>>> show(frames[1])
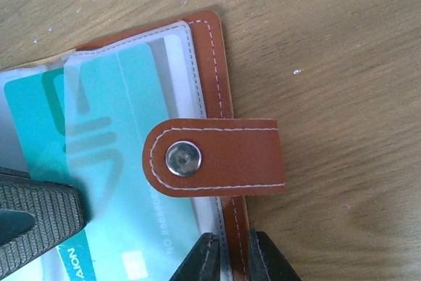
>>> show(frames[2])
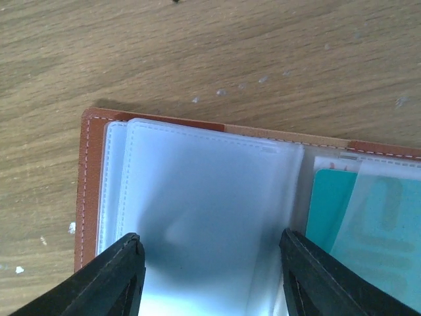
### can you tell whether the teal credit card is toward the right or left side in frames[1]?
left

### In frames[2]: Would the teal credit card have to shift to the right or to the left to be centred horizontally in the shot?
left

